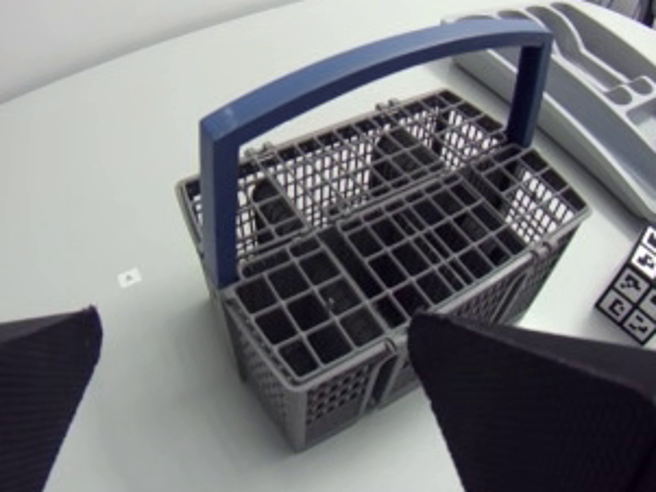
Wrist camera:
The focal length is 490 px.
(1) What's the range from the camera to the surface at (253, 331)? In centimeters, please.
Solution: About 22.3 cm.
(2) Depth ordering question: the surface at (450, 118) in front of the surface at (574, 203) relative to the camera? Yes or no?
Solution: No.
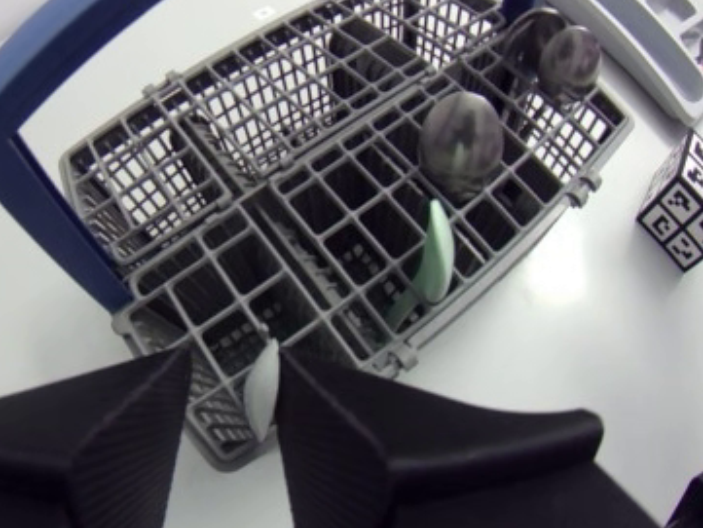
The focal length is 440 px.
(3) What's the range from the camera to the arched blue grip located at (45, 71)? In centimeters, please.
Solution: About 5.9 cm.
(4) Depth ordering question: the surface at (203, 291) in front of the surface at (34, 252) relative to the camera? Yes or no?
Solution: Yes.
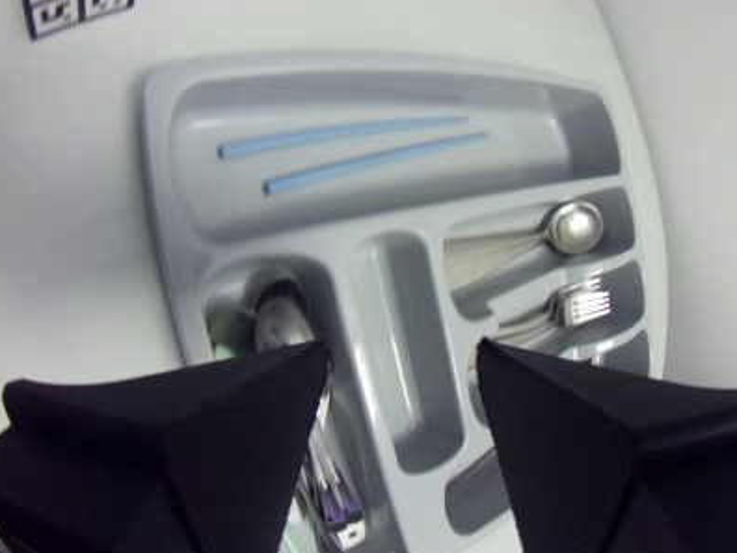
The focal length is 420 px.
(5) What's the range from the camera to the spoon located at (576, 222)? In centimeters, please.
Solution: About 32.1 cm.
(6) Depth ordering question: the surface at (294, 28) in front of the fork located at (585, 304) relative to the camera? Yes or no?
Solution: Yes.
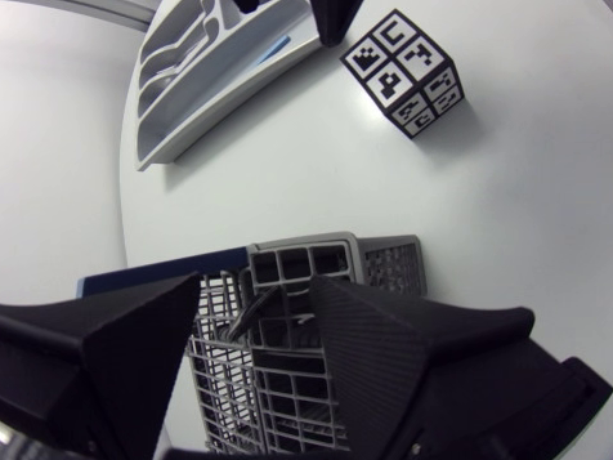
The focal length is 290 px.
(7) What's the range from the camera to the surface at (414, 218)? In centimeters, please.
Solution: About 21.9 cm.
(8) Depth ordering question: the surface at (262, 219) in front of the surface at (189, 374) relative to the camera? Yes or no?
Solution: Yes.
